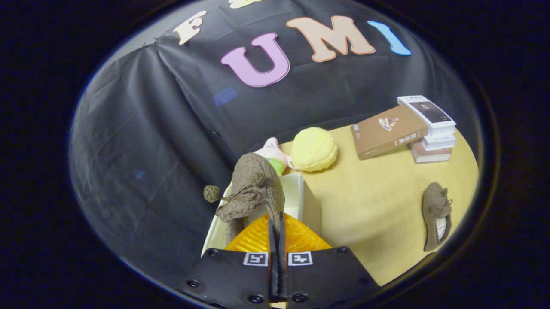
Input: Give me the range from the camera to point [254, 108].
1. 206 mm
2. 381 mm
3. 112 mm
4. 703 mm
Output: 4.
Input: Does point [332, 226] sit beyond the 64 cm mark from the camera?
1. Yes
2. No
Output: 2.
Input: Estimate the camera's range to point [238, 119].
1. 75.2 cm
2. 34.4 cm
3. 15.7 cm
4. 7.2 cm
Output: 1.
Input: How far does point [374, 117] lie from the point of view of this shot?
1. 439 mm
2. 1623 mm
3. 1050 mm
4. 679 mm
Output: 1.
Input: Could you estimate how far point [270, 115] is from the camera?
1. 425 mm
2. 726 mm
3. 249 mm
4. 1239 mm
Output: 2.
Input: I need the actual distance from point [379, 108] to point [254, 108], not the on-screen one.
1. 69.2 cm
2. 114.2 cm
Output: 1.
